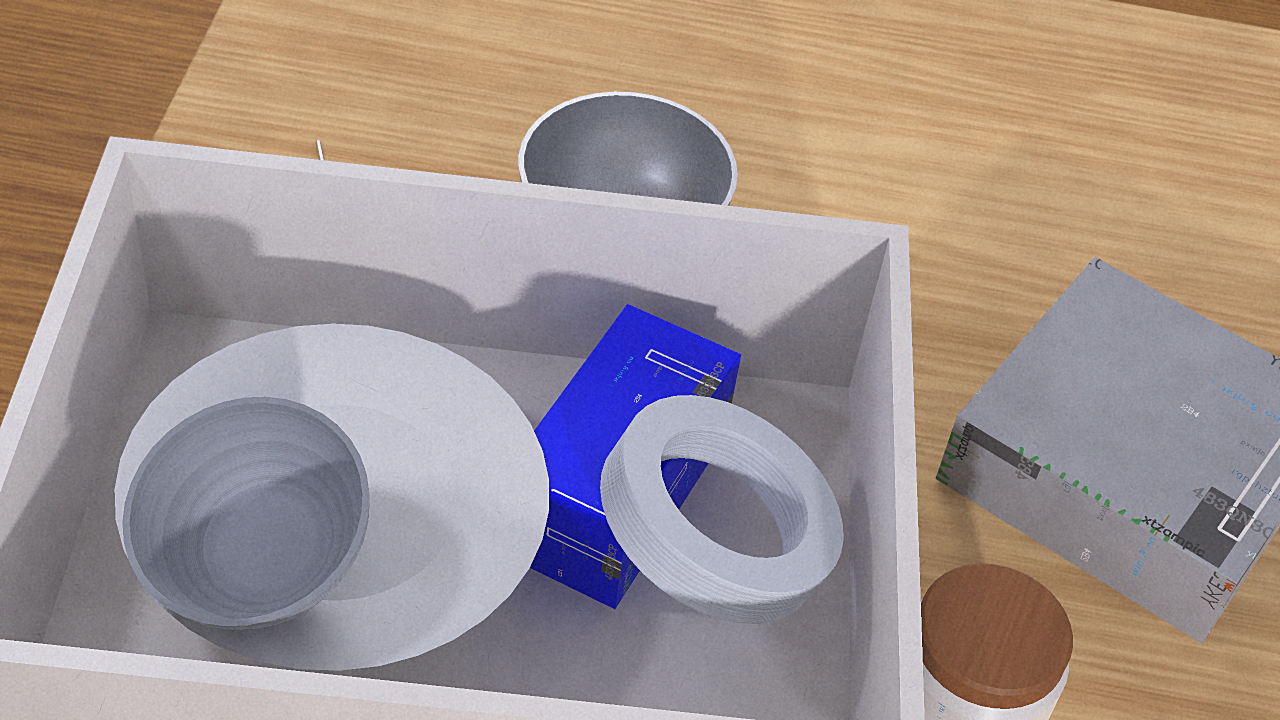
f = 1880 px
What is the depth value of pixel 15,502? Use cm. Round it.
81 centimeters
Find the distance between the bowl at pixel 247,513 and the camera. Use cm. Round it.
84 centimeters
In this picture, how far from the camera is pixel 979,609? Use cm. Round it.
83 centimeters
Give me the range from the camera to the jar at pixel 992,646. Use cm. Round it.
81 centimeters
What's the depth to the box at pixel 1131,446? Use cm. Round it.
95 centimeters
